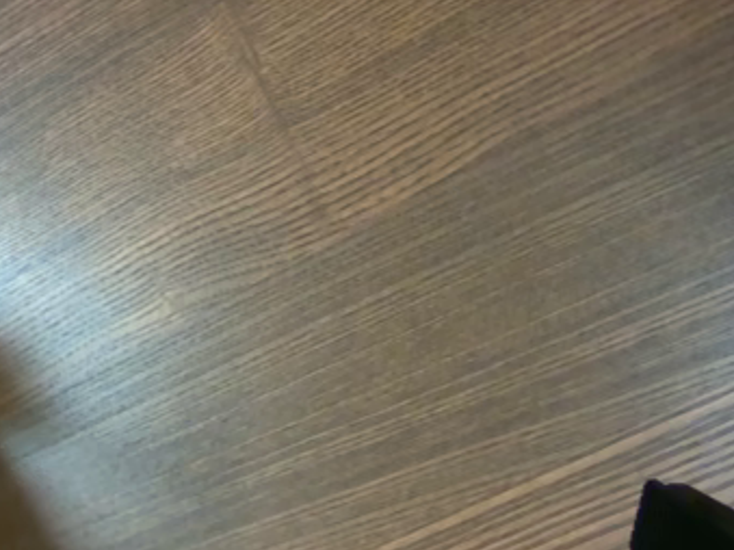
the surface at (505,96) z distance from camera: 10.3 in.
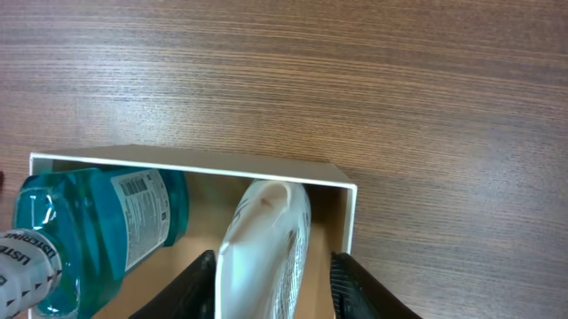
the surface at (524,84) z distance from camera: 9.4 in.
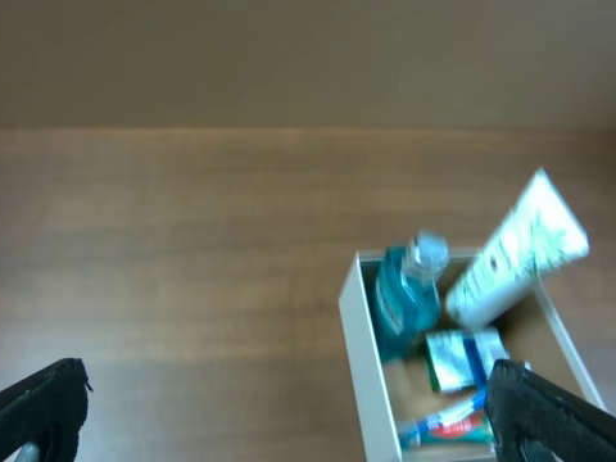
the surface at (211,384) z distance from camera: 16.7 in.
